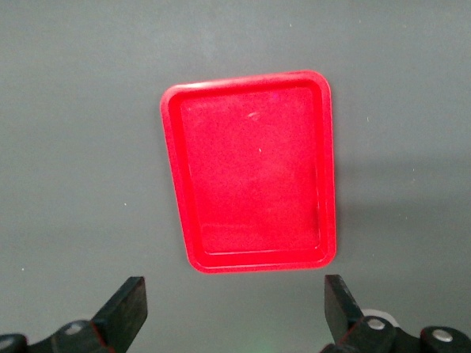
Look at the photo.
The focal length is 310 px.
**How far back from the lens is the red tray at column 178, row 184? [meters]**
About 0.526 m

**Across and up/down, how far is the red tray at column 178, row 184 from where the TCP is pointing? [meters]**
Left: 0.123 m and up: 0.022 m

